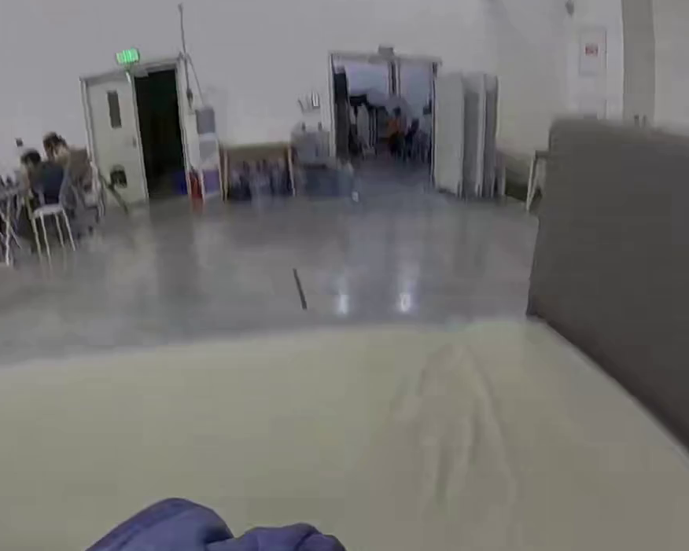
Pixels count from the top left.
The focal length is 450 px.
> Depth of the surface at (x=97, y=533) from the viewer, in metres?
0.41 m.
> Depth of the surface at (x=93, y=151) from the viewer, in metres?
5.91 m.
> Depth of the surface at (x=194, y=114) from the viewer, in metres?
6.04 m.
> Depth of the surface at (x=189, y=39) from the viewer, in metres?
5.81 m.
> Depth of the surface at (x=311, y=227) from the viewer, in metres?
4.41 m.
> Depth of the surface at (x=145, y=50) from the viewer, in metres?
5.69 m.
